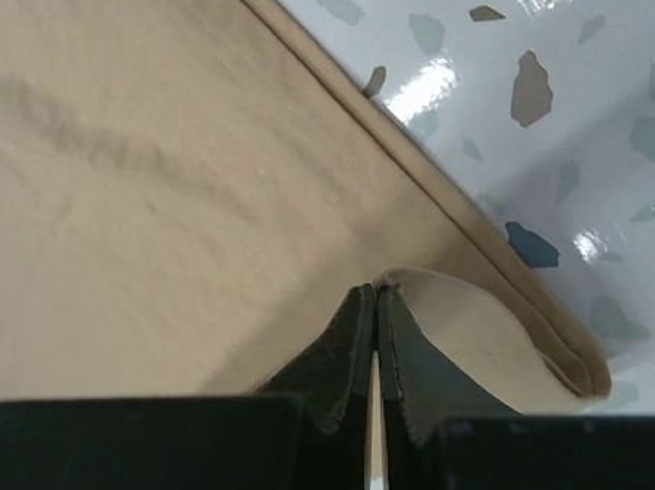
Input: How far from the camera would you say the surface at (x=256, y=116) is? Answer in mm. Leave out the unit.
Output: 230
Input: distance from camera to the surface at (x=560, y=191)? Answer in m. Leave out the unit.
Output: 0.178
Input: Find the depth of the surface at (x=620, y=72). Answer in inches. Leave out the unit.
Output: 6.1
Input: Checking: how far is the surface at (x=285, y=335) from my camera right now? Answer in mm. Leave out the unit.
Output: 279
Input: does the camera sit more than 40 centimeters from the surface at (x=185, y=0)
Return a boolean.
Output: false
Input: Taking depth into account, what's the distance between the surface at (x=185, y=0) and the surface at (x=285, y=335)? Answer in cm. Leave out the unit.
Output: 15.1
